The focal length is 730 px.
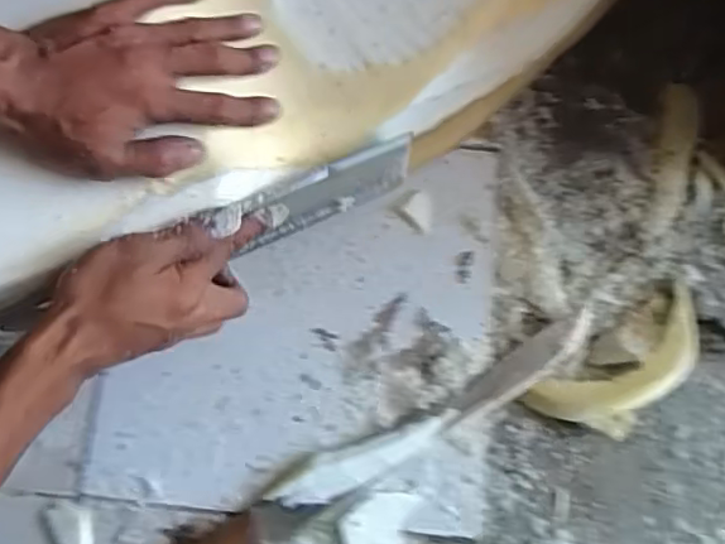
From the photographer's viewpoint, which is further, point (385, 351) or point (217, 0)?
point (385, 351)

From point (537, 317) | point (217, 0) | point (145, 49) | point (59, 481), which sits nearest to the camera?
point (145, 49)

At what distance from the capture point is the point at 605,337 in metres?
0.59

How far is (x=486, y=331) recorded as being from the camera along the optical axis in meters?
0.58

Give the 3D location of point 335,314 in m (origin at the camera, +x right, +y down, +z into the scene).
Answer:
(-0.022, 0.031, 0.571)

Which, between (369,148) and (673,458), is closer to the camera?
(369,148)

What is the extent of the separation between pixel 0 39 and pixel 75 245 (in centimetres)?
13.0

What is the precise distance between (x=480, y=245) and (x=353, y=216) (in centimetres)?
10.3

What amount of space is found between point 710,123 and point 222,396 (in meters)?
0.46

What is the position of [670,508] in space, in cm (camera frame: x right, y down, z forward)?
(22.4, 16.9, 58.2)

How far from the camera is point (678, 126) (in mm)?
623

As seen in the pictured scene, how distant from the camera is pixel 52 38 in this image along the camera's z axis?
0.41m

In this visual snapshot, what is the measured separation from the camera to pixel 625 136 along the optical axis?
0.62 m

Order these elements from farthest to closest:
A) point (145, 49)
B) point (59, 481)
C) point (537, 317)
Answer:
point (537, 317) > point (59, 481) > point (145, 49)

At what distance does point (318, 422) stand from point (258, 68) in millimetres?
264

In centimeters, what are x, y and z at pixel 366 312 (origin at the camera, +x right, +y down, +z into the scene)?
(0.2, 2.9, 57.4)

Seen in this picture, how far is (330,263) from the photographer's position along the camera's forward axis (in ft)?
1.89

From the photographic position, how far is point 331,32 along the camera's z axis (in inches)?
19.23

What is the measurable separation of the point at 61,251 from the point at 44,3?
17.8cm

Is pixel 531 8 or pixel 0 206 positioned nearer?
pixel 0 206

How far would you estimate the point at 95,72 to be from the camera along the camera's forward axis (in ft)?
1.34

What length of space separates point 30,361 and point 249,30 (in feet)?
0.81

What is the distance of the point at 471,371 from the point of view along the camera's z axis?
56.8 centimetres
